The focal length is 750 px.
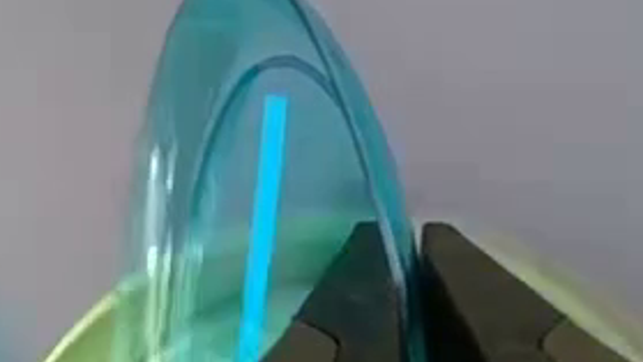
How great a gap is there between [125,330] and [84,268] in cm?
4.7

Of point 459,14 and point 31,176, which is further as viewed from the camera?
point 31,176

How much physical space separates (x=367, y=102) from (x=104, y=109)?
12.3cm

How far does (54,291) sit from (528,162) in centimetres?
20.5

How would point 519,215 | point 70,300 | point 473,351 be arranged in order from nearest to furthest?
point 473,351, point 519,215, point 70,300

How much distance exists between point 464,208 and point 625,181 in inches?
2.23

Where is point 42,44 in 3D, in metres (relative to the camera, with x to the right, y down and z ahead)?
(-0.136, -0.066, 0.361)

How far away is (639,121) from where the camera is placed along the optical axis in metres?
0.260

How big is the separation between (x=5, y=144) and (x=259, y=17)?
137 mm

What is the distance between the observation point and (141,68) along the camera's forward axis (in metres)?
0.338

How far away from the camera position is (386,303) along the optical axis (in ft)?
0.263

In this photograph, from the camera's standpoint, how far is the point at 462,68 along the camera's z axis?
0.940 ft

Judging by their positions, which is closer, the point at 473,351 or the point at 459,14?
the point at 473,351

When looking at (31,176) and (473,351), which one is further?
(31,176)

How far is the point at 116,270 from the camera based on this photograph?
316 mm

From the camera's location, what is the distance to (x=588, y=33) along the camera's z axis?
0.273 m

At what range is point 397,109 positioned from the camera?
291mm

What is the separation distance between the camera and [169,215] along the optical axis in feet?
1.030

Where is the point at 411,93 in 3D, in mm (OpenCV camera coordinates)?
(35, -35, 291)

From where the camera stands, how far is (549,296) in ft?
0.774

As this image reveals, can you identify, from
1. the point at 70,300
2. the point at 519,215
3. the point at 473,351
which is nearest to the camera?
the point at 473,351

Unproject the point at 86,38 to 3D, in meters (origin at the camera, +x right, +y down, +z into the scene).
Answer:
(-0.112, -0.068, 0.353)
